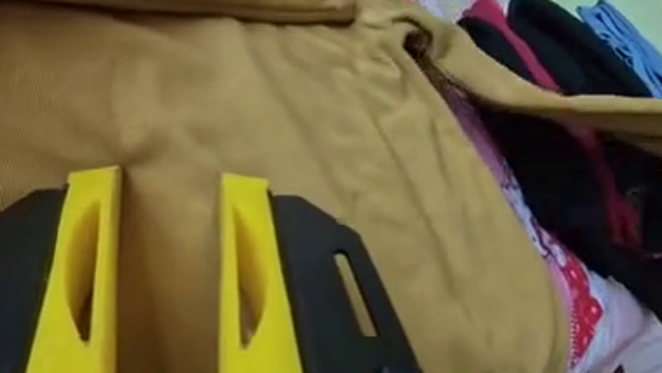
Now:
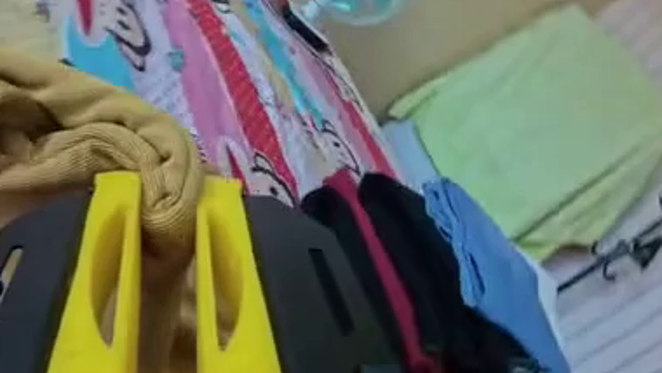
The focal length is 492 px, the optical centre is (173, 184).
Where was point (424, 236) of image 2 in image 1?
[599, 59]
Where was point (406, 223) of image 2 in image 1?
[575, 48]
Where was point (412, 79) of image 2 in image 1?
out of view
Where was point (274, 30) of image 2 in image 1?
out of view
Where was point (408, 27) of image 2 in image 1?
out of view
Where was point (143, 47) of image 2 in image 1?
out of view
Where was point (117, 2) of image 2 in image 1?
out of view
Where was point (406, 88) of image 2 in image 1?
out of view
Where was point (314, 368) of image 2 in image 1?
on the gripper
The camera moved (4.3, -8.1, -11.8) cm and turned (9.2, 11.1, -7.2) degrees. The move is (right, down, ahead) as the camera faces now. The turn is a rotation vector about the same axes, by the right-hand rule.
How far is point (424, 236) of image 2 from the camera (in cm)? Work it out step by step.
Same point in image 1: (599, 59)
Lens distortion: too large to triangulate
Estimated depth ≈ 61.0 cm
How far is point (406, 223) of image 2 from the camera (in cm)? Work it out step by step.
Same point in image 1: (575, 48)
Lens distortion: too large to triangulate
Estimated depth ≈ 63.9 cm
